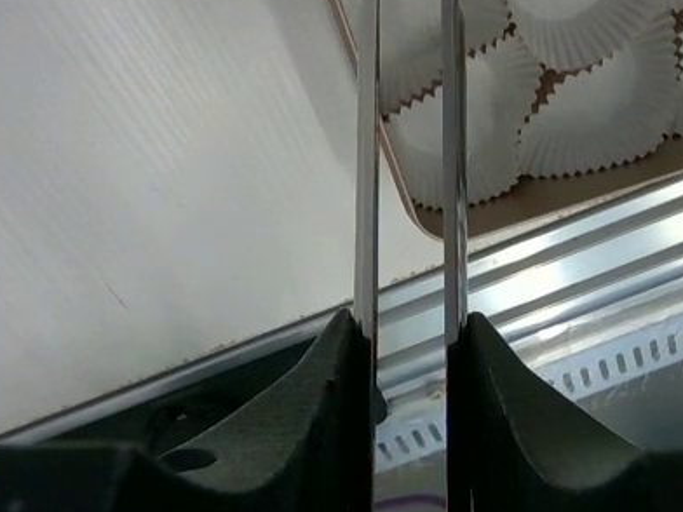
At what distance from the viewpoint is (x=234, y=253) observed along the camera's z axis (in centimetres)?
34.8

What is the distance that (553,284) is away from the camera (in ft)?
1.204

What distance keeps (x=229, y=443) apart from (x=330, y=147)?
0.248 meters

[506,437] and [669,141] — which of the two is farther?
[669,141]

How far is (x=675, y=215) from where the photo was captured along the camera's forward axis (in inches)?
13.62

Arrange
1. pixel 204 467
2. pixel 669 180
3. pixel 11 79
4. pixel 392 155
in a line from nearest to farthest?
1. pixel 204 467
2. pixel 392 155
3. pixel 11 79
4. pixel 669 180

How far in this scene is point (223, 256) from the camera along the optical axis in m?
0.349

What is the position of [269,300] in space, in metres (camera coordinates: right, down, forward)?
(-0.037, 0.023, 0.364)

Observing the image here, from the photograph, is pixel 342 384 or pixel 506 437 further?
pixel 342 384

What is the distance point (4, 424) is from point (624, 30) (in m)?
0.377

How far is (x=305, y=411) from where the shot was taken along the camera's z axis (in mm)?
91

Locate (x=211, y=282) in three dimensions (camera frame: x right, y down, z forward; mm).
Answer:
(-65, 13, 357)

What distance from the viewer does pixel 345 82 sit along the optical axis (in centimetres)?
30.1

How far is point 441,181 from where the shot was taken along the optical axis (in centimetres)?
30.4

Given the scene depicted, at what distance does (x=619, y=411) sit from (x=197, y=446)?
0.401m

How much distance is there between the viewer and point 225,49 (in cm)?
29.2

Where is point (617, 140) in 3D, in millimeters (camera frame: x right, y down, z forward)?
(121, -51, 288)

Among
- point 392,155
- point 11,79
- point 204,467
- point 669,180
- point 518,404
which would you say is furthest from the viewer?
point 669,180

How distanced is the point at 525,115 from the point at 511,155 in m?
0.019

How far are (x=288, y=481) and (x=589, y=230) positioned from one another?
0.319 meters

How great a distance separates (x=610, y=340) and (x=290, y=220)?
7.96 inches

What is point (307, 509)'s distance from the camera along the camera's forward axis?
0.063 m

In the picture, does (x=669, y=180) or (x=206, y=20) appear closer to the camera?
(x=206, y=20)
